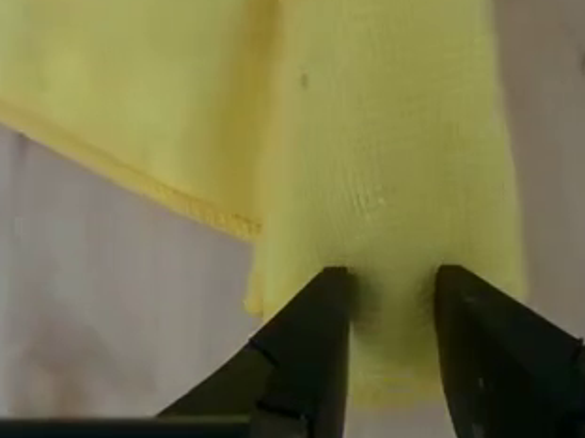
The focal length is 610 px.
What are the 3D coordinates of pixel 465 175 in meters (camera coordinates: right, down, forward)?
(0.032, -0.008, 0.109)

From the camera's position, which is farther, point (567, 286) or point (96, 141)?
point (96, 141)

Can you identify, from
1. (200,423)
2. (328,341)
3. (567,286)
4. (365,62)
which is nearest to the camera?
(200,423)

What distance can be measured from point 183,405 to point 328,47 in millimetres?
71

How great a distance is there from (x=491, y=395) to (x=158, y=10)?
0.144 m

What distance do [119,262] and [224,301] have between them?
0.033 metres

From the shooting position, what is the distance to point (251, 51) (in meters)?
0.166

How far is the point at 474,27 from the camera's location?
0.360 feet

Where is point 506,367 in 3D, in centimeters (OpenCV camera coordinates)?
(2.5, 1.7, 6.9)

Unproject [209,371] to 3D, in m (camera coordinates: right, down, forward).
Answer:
(-0.021, 0.040, 0.163)

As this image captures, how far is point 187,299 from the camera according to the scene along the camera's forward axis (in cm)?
16.7

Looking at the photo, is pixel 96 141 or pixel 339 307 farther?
pixel 96 141

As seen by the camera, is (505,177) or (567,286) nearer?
(505,177)

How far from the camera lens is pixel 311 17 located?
0.111m

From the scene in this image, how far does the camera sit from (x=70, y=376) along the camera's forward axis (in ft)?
0.571

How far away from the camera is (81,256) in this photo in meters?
0.177

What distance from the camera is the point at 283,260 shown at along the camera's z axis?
11.4 cm

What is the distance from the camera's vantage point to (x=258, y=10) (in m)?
0.166

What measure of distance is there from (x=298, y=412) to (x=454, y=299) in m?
0.038

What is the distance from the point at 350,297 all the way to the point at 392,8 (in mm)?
53

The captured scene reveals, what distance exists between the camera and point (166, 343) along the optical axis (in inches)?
6.58

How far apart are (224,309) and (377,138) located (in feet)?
0.246

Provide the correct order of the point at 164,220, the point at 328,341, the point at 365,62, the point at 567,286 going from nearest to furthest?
1. the point at 328,341
2. the point at 365,62
3. the point at 567,286
4. the point at 164,220
